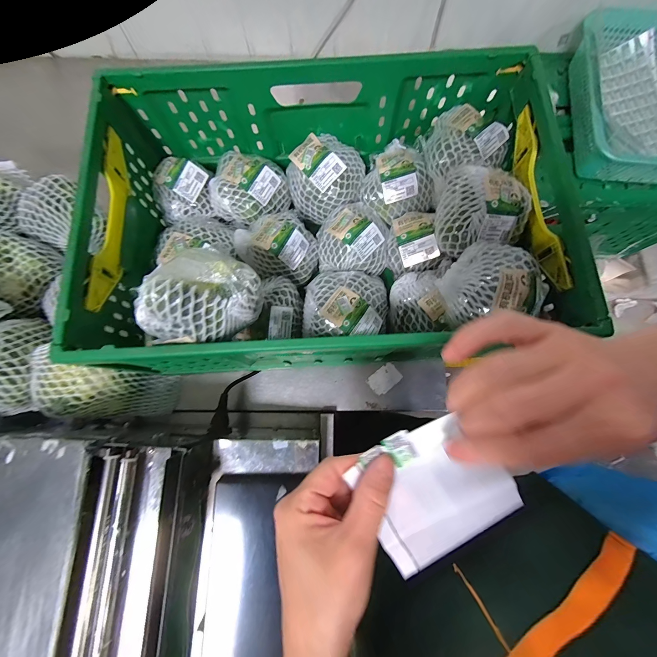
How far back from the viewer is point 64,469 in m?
0.321

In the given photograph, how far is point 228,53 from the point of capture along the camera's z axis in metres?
0.641

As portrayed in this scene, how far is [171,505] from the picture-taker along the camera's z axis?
0.314 metres

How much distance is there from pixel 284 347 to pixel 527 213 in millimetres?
371

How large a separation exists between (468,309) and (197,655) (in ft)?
1.702

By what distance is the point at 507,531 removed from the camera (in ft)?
0.678

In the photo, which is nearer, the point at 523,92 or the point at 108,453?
the point at 108,453

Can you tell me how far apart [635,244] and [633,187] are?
0.220 metres

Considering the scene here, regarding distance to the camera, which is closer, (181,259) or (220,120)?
(181,259)

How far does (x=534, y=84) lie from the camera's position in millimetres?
357

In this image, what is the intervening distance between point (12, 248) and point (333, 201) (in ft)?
1.649

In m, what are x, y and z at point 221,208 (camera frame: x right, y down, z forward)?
(-0.180, -0.201, 0.470)

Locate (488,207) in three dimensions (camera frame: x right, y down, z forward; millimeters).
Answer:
(203, -154, 356)

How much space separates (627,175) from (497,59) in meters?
0.373

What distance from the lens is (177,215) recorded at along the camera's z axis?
0.467 meters

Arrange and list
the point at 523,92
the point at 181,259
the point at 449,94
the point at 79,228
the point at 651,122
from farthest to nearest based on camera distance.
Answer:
1. the point at 651,122
2. the point at 449,94
3. the point at 523,92
4. the point at 79,228
5. the point at 181,259

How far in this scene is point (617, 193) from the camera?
0.553 meters

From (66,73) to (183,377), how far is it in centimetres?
81.2

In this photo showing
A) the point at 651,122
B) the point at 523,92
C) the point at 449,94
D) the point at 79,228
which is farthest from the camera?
the point at 651,122

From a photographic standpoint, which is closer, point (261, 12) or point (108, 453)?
point (108, 453)

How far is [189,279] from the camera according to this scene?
269 mm

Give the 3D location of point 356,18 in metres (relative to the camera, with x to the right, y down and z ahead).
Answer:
(0.057, -0.643, 0.581)

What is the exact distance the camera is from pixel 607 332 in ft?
0.986
